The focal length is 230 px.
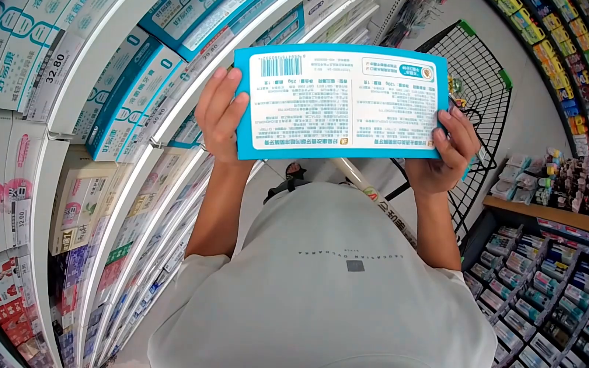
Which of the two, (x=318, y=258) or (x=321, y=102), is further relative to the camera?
(x=318, y=258)

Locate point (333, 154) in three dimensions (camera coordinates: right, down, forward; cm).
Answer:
(3.8, -2.9, 21.6)

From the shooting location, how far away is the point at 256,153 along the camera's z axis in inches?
8.41

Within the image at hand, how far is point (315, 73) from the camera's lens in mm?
187

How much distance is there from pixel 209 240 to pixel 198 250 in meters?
0.027

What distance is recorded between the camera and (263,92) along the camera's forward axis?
19.5 cm

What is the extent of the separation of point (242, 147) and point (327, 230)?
15.2cm

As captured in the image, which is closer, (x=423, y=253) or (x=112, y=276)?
(x=423, y=253)

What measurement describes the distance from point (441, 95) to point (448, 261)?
0.269 m

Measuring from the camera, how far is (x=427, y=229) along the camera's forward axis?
0.982ft

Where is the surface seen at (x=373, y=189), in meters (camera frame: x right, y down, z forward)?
(0.157, 0.010, 0.434)

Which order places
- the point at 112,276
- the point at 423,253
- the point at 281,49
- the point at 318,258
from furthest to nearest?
1. the point at 112,276
2. the point at 423,253
3. the point at 318,258
4. the point at 281,49

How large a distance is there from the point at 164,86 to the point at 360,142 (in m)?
0.300

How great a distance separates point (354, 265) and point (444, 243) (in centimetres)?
18.6

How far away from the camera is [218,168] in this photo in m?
0.296

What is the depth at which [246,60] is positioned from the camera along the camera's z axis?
0.186m

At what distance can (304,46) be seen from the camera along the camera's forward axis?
18.0 cm

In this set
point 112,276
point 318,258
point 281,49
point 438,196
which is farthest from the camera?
point 112,276

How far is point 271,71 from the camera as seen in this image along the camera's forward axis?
0.189 metres

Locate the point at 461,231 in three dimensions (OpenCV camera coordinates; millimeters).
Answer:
(1292, 375, 1375)

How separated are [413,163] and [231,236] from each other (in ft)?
0.941

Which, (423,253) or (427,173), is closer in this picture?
(427,173)

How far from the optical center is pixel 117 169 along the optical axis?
1.018 ft
